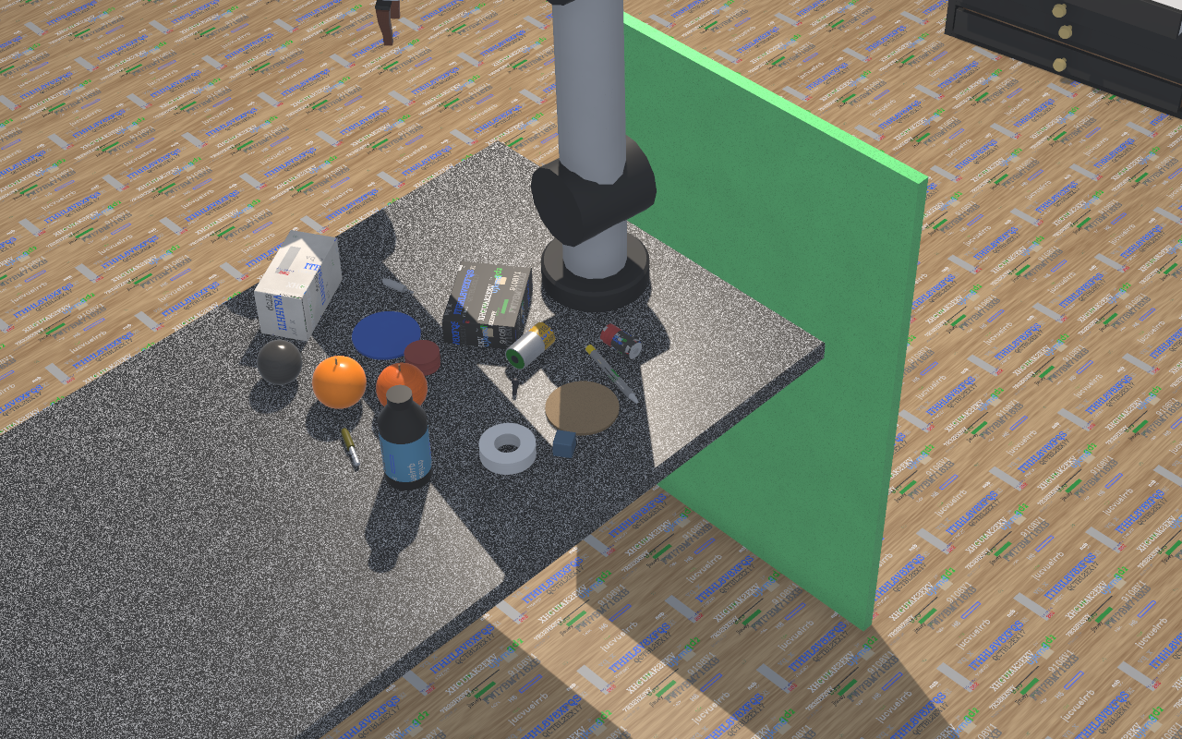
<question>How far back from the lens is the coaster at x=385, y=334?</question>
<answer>2.53 m</answer>
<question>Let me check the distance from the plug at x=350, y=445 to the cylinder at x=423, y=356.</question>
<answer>0.17 m</answer>
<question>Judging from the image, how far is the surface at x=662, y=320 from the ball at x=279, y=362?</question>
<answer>0.50 m</answer>
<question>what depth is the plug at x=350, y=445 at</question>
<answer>2.38 m</answer>
